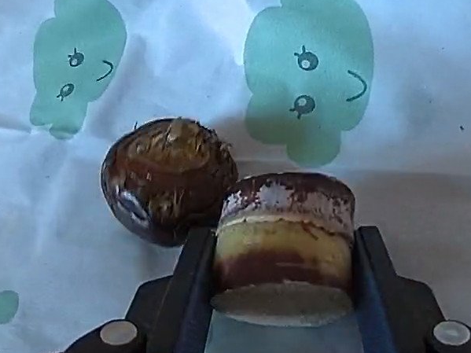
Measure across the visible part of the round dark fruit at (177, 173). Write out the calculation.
Physical size ≈ 3.9 cm
Edges: (113, 213), (226, 144)
Apparent size = √((226 − 113)² + (213 − 144)²) = 132 px
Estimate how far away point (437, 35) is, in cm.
14.9
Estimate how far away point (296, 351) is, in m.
0.11
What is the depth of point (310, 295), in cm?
10.0
